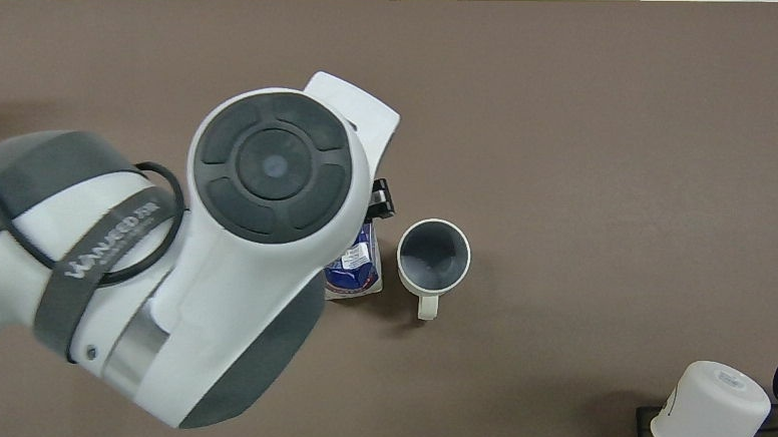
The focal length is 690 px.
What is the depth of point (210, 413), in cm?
33.9
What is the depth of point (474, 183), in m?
0.876
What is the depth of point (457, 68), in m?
0.886
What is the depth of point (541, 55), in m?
0.887
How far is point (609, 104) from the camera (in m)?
0.881
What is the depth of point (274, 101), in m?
0.299
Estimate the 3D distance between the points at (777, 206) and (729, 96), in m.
0.154
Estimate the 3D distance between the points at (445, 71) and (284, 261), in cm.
65.4
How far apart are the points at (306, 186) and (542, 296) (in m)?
0.609
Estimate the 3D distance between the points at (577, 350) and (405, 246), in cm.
24.9
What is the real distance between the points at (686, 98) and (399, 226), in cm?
40.4
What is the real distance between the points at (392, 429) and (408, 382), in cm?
6.0
